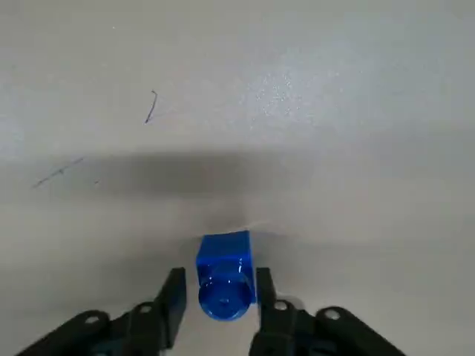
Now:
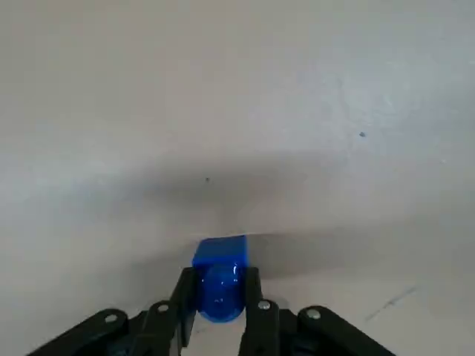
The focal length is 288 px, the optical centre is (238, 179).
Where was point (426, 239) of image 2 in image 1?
[89, 107]
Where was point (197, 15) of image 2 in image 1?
out of view
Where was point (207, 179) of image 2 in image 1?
out of view
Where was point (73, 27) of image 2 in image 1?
out of view
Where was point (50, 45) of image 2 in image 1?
out of view
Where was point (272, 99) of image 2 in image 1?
out of view
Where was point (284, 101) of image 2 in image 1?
out of view
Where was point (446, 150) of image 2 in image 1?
[113, 13]
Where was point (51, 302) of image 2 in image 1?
out of view
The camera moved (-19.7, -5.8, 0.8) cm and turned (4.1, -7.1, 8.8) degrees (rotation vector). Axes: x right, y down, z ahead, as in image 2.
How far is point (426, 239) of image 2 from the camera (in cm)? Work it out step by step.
Match in image 1: (89, 107)
Lens distortion: small
Without the rotation = (89, 107) rotated by (-4.1, 7.1, -8.8) degrees = (126, 151)
Parallax in x = 126 - 426 = -300 px
Pixels from centre = 126 - 238 = -112 px
Depth = (focal length · move right - pixels from centre · move ahead) / parallax = (288 · (-19.7) - (-112) · 0.8) / (-300) = (-5673.6 - (-89.6)) / (-300) = -5584 / (-300) = 18.6 cm
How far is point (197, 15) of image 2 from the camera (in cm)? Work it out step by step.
Match in image 1: out of view, so can't triangulate
Estimated depth ≈ 18.5 cm
